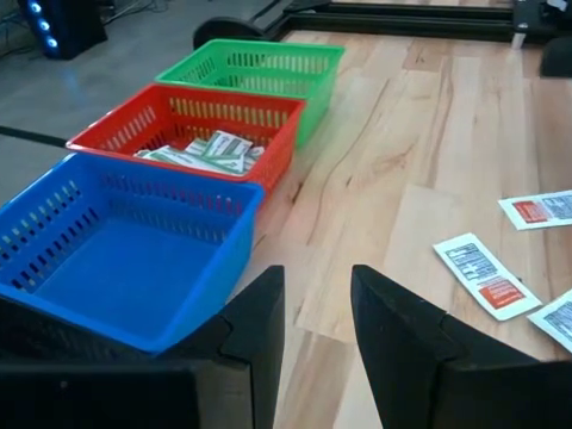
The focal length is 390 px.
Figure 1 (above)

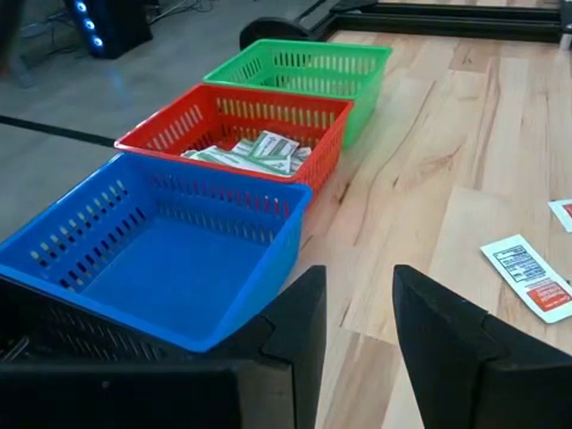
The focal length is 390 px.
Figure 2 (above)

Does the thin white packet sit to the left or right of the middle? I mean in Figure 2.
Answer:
right
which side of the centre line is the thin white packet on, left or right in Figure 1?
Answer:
right
